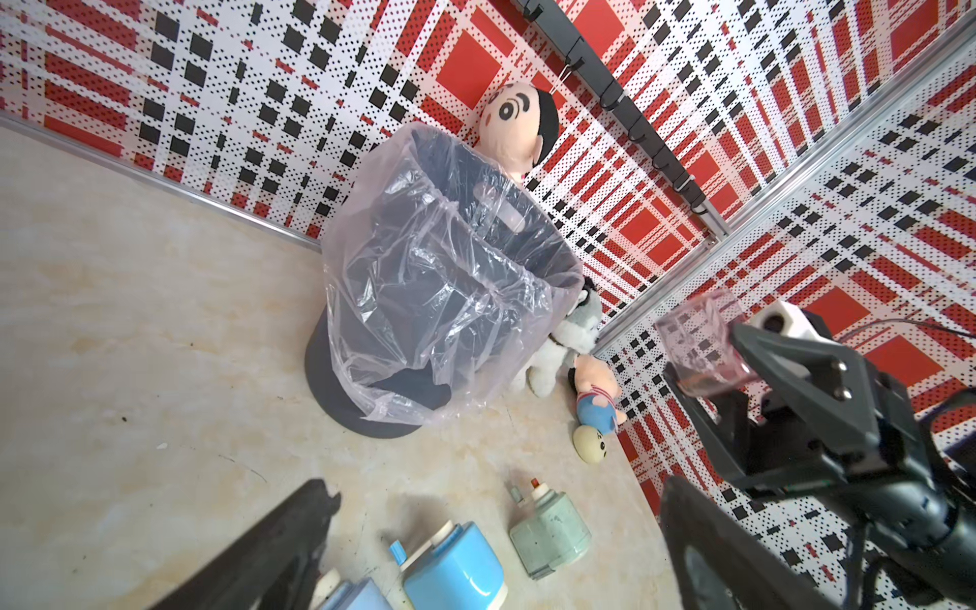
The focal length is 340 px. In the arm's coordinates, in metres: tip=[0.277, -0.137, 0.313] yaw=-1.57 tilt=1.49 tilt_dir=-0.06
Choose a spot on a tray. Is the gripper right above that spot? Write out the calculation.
Tray: at (697, 343)
Spot straight below the gripper: below the picture
Error right in the picture ≈ 0.141 m
Error up in the picture ≈ 0.129 m
Picture right, in the arm's axes = (cos(yaw), sin(yaw)) = (cos(-1.57), sin(-1.57)) = (0.001, -1.000)
Picture up, in the arm's axes = (-sin(yaw), cos(yaw)) = (1.000, 0.001)
Move = error right × picture right + error up × picture up = 0.141 × (0.001, -1.000) + 0.129 × (1.000, 0.001) = (0.129, -0.141) m
Goal = tip + move = (0.277, -0.137) + (0.129, -0.141) = (0.406, -0.278) m
Distance to move = √(0.129² + (-0.141)²) = 0.191 m
Lined up (within 0.02 m)? 0.191 ≥ 0.02, so no
